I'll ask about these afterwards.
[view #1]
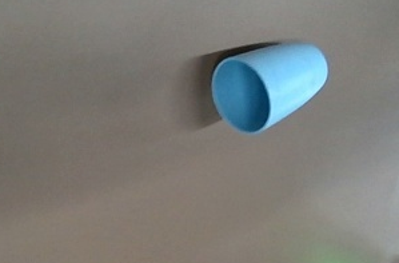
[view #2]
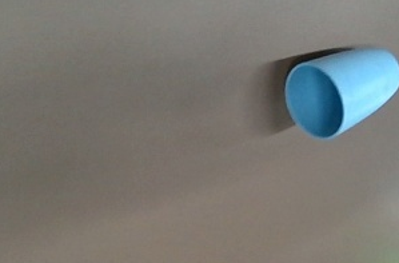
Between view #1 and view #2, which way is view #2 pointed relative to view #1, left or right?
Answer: left
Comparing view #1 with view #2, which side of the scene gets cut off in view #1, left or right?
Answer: left
